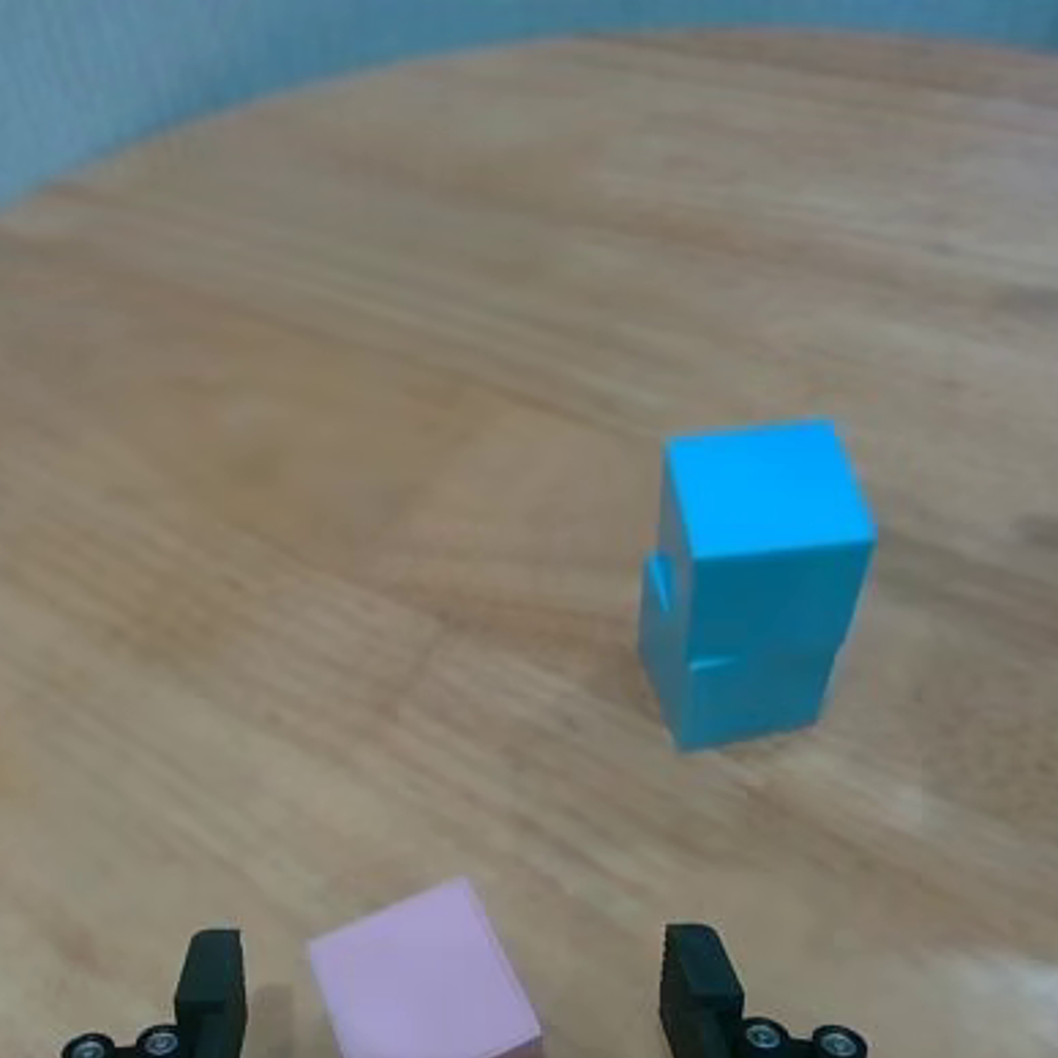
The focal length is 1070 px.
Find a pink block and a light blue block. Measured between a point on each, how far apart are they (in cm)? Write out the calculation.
Pink block: at (437, 1029), depth ≈ 16.8 cm
Light blue block: at (764, 519), depth ≈ 18.2 cm
Gap across the image ≈ 10.0 cm
Depth gap = 18.2 − 16.8 = 1.4 cm
Distance = √(gap across the image² + depth gap²) = √(10.0² + 1.4²) = 10.1 cm
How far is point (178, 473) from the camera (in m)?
0.303
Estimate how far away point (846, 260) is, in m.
0.314
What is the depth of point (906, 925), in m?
0.197
